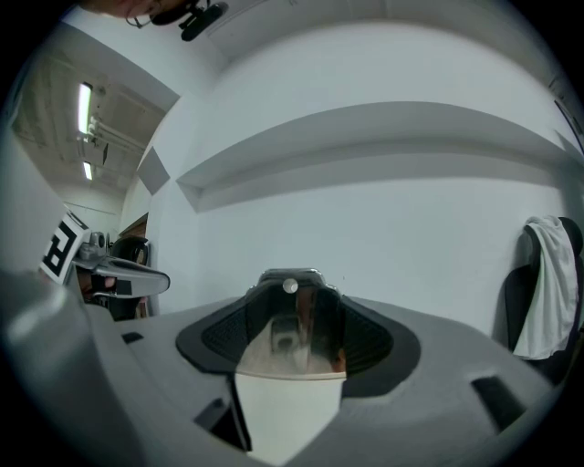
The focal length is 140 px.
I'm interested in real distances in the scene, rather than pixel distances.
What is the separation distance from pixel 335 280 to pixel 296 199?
293mm

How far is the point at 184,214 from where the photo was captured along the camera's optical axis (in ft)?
2.06

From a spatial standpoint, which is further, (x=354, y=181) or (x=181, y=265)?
(x=181, y=265)

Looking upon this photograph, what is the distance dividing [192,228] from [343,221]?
0.76 meters

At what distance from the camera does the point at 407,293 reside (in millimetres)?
300

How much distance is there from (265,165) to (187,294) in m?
0.76

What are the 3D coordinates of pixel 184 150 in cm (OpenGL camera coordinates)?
(-61.4, 45.1, -59.7)

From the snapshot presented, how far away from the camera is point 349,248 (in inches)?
15.08

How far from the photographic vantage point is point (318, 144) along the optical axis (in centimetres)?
43.0

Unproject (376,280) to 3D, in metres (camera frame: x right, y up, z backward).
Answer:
(0.233, -0.141, -0.340)

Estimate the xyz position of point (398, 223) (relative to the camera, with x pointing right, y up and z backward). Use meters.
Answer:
(0.299, 0.018, -0.337)

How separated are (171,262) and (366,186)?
89.0 cm

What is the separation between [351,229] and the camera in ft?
1.27

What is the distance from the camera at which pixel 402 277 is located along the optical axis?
312mm

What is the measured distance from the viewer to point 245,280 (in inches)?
19.90

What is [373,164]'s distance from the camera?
38.2 cm

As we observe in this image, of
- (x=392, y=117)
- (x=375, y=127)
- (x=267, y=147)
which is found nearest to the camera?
(x=392, y=117)

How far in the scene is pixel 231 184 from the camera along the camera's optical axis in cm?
61.2

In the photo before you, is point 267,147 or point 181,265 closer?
point 267,147

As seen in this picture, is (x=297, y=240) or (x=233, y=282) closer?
(x=297, y=240)

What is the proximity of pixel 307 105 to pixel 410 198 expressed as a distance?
1.317 ft

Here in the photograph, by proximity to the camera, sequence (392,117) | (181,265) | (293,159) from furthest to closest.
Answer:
(181,265) → (293,159) → (392,117)

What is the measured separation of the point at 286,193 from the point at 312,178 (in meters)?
0.11
